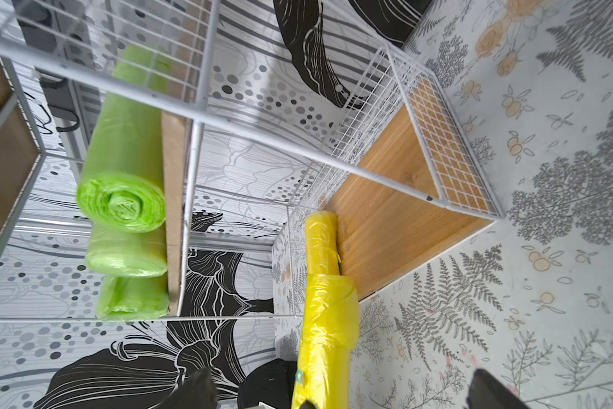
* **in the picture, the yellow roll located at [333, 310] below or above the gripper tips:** above
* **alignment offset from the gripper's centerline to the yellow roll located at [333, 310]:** left: 9 millimeters; down: 73 millimeters
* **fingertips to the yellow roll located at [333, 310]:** 139 millimeters
